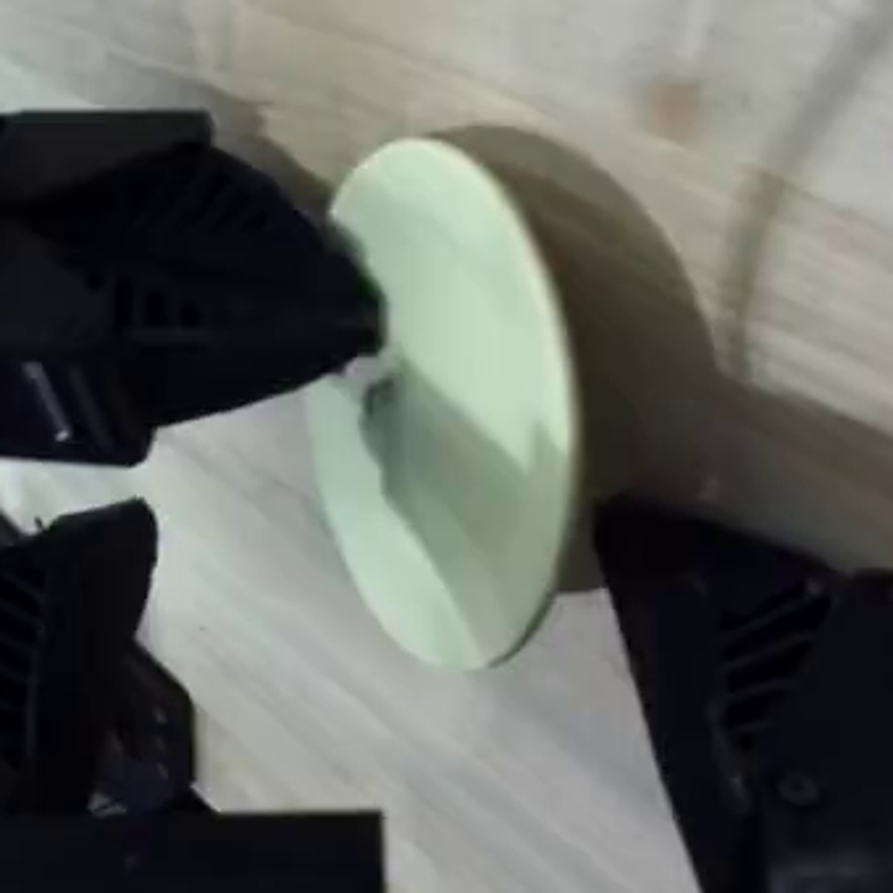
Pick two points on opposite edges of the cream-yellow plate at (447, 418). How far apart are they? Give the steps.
Actual size ≈ 11.0 cm
Opposite edges: (443, 143), (443, 663)
Size in pixels = 663 - 143 = 520 px
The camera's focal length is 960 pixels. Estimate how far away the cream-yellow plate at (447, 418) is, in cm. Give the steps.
Depth = focal length × actual size / size in pixels = 960 × 11.0 / 520 = 20.3 cm
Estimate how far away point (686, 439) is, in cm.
19.3
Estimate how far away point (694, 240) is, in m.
0.18
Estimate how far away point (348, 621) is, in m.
0.31
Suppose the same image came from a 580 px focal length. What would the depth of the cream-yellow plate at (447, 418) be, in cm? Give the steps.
Depth = focal length × actual size / size in pixels = 580 × 11.0 / 520 = 12.3 cm
